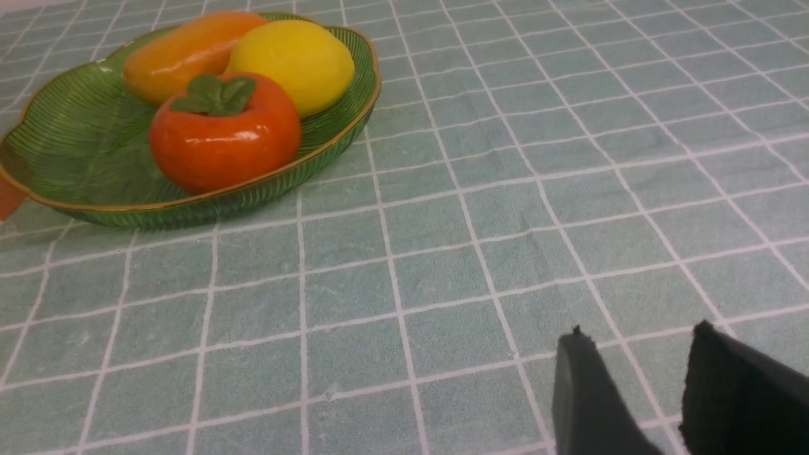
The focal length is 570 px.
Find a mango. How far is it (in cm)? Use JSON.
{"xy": [182, 48], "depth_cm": 41.4}
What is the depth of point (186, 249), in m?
0.327
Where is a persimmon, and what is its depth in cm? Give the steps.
Position in the image: (225, 133)
Opposite edges: (153, 155), (292, 101)
Span in pixels = √((292 - 153)² + (155 - 101)²) = 149 px
True span ≈ 8.4 cm
Depth = focal length · true span / span in pixels = 570 · 8.4 / 149 = 32.1 cm
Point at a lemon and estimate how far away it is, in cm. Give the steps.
Position in the image: (290, 57)
Opposite edges: (247, 33), (344, 92)
Span in pixels = √((344 - 247)² + (92 - 33)²) = 114 px
True span ≈ 7.3 cm
Depth = focal length · true span / span in pixels = 570 · 7.3 / 114 = 36.5 cm
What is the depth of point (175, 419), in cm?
25.0
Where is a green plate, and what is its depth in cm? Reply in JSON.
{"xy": [75, 151], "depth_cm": 40.4}
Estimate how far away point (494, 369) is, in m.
0.253
